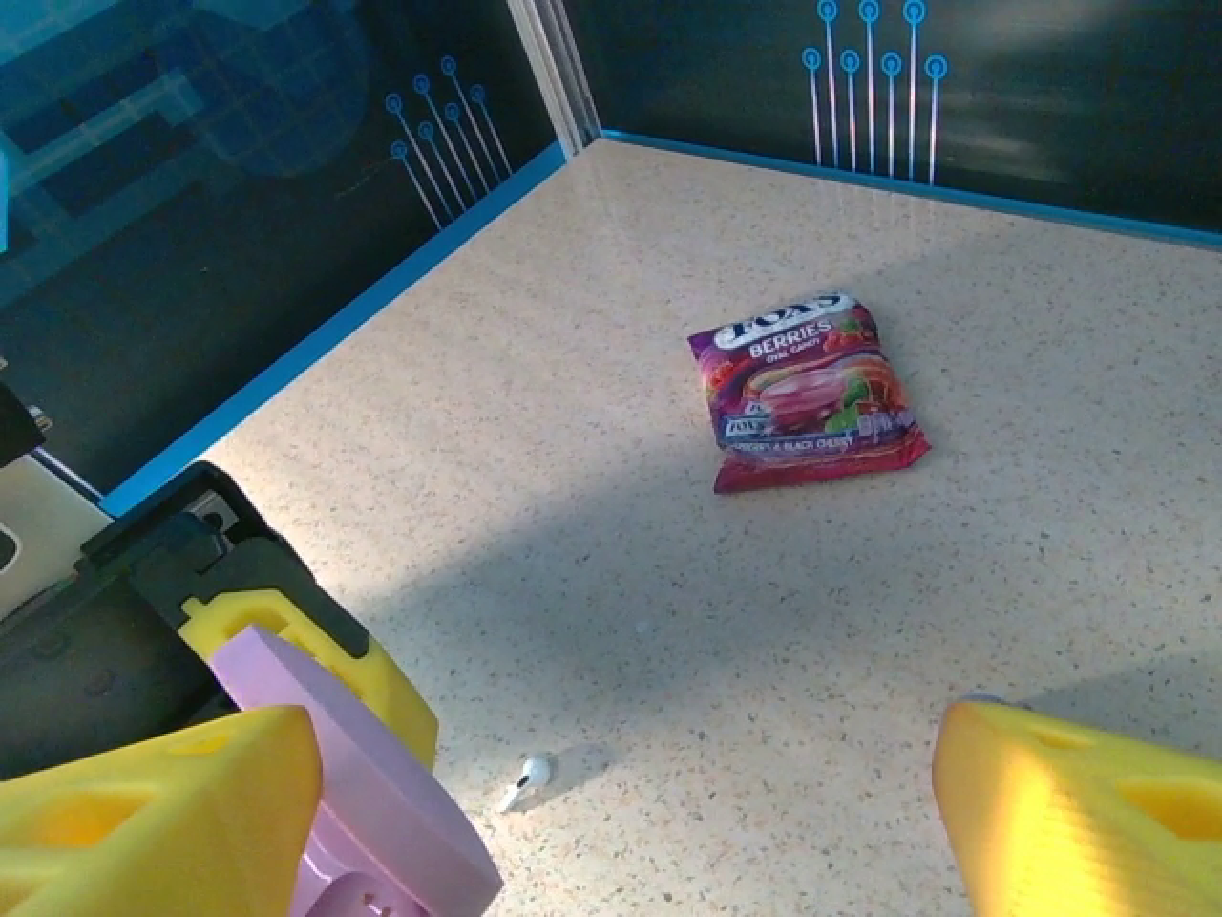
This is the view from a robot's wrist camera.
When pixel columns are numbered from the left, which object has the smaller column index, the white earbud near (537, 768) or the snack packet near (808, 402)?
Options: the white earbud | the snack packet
the white earbud
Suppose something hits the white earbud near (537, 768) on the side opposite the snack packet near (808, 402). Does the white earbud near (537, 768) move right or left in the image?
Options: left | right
right
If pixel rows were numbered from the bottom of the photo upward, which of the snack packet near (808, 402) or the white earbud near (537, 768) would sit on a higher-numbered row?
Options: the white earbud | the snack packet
the snack packet
